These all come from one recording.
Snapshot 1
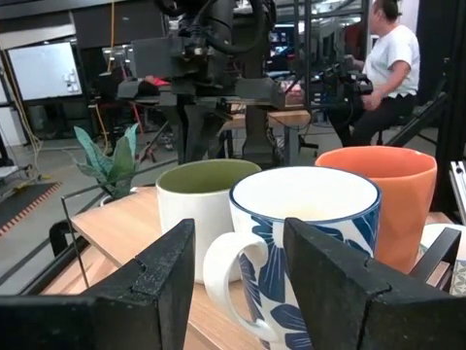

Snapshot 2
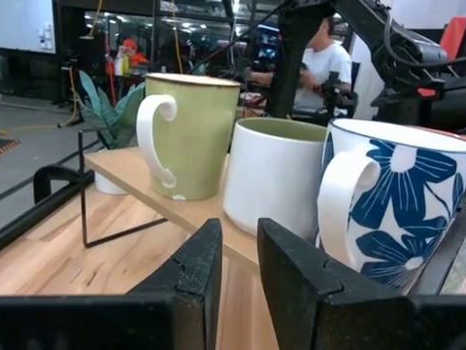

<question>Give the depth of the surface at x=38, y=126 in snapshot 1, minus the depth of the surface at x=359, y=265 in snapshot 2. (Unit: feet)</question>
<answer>15.9 feet</answer>
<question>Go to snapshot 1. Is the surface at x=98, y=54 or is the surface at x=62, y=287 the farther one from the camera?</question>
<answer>The surface at x=98, y=54</answer>
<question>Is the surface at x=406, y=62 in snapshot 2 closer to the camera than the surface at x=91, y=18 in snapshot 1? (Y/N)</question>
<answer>Y</answer>
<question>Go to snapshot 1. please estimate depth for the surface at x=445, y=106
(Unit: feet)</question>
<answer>2.0 feet</answer>
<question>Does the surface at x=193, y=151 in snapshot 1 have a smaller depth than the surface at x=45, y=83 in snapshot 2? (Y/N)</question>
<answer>Y</answer>
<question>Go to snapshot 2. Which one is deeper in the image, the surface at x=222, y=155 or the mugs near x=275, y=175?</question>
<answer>The surface at x=222, y=155</answer>
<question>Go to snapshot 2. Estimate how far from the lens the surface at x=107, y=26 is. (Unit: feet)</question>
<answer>14.5 feet</answer>
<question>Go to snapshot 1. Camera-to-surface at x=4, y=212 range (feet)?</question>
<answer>10.2 feet</answer>
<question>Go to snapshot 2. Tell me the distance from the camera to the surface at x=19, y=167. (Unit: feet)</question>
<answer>9.5 feet</answer>
